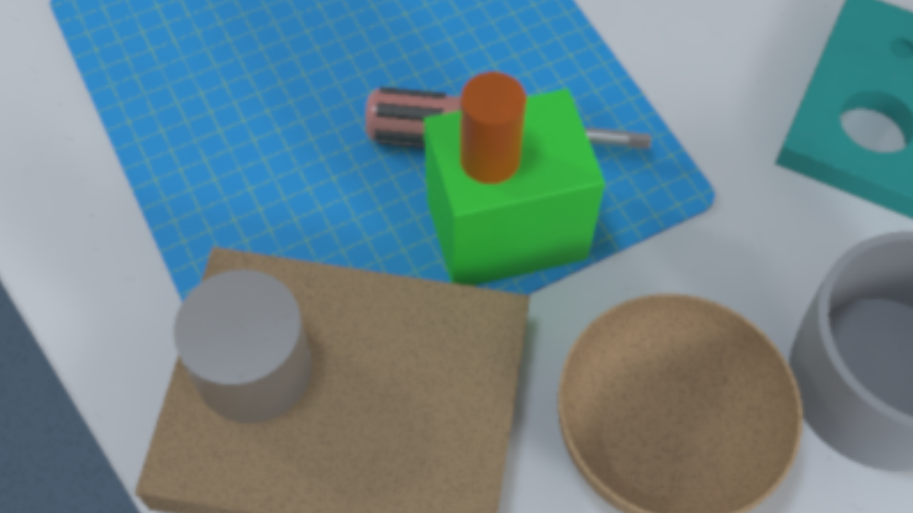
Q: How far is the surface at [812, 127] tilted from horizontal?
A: Around 0 degrees.
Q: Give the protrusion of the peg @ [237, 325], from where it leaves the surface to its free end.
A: Around 40 millimeters.
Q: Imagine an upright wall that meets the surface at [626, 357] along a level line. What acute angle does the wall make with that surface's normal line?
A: Around 48 degrees.
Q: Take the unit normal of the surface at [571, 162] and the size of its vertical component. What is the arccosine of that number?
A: Around 0 degrees.
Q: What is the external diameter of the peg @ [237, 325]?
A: Around 46 millimeters.
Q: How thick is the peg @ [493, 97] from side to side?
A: Around 24 millimeters.
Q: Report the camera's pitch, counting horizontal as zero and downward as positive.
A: Around 62 degrees.
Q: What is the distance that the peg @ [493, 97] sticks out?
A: Around 40 millimeters.
